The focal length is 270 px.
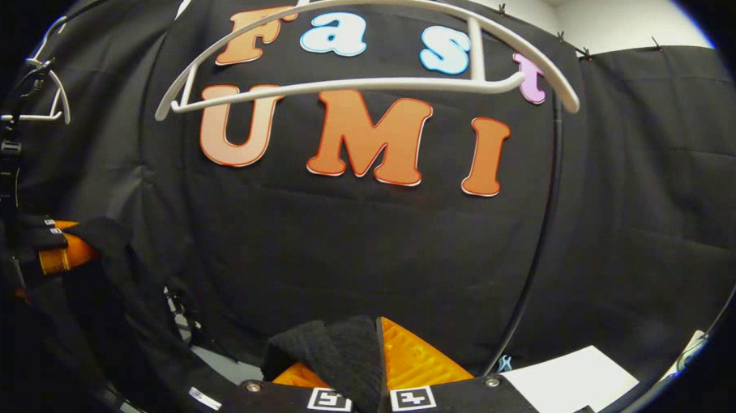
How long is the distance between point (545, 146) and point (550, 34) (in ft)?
2.560

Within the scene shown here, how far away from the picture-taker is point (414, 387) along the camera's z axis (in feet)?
0.242

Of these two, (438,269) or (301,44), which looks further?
(438,269)

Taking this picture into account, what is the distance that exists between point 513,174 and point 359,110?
66.1 centimetres

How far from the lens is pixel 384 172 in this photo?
0.894 meters

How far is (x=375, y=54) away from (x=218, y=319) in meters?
1.472

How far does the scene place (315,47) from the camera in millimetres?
756

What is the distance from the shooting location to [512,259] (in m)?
0.973

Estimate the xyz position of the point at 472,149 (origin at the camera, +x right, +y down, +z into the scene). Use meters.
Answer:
(0.394, -0.240, 0.893)

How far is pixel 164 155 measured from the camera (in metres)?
0.746

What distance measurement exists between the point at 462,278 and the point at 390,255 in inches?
12.90

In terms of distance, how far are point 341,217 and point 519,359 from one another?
4.583 ft

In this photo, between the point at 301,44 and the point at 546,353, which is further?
the point at 546,353

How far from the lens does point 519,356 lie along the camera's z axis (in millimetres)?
1067

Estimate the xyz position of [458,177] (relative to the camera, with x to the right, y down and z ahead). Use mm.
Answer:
(334, -118, 909)

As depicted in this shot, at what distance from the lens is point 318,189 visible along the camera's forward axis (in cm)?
89.9

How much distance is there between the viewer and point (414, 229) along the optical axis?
93.3 cm

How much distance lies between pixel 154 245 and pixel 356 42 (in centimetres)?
123.3

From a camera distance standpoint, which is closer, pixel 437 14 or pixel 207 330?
pixel 437 14

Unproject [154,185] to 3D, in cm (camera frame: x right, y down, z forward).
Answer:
(-84.3, -8.6, 76.3)

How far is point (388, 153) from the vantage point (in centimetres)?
88.1
